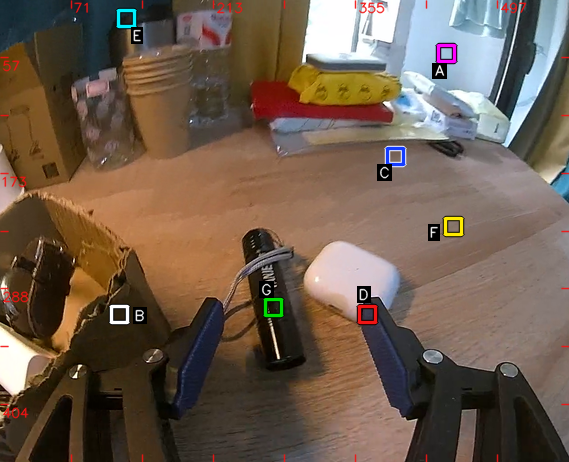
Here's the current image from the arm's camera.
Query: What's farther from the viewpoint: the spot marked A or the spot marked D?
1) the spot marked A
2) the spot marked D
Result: 1
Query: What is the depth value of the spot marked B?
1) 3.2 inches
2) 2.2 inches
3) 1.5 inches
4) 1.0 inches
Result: 1
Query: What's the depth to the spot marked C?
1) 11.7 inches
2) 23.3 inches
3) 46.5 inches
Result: 1
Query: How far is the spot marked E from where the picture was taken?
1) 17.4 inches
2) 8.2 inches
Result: 2
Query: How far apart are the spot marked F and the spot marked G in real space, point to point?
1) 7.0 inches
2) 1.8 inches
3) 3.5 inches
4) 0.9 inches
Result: 1
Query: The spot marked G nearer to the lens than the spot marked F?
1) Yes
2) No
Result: 1
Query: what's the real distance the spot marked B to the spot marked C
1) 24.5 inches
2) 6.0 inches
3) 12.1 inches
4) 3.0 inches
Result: 3
